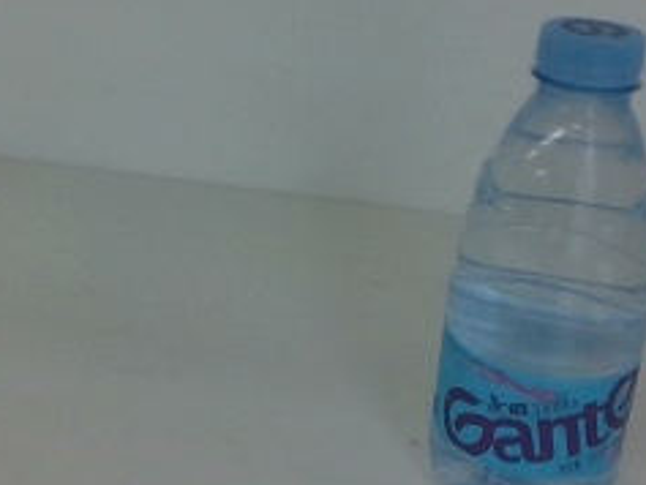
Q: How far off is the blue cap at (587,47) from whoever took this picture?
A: approximately 35.0 centimetres
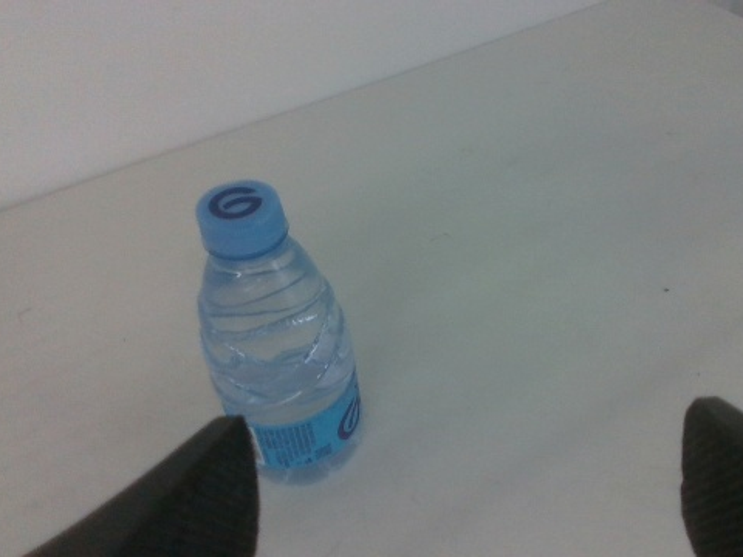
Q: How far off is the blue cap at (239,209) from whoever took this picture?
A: approximately 26.6 centimetres
